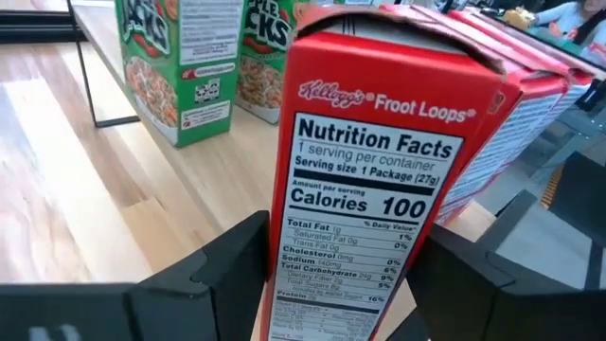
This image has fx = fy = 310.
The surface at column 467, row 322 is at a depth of 67mm.
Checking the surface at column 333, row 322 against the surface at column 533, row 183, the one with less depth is the surface at column 333, row 322.
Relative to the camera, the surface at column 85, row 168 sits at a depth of 350mm.
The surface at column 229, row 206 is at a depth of 184mm.
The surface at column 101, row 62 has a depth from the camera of 501mm.
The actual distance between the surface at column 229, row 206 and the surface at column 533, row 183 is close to 2911mm.
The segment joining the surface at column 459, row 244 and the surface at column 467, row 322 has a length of 18mm.
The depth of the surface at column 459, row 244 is 77mm.
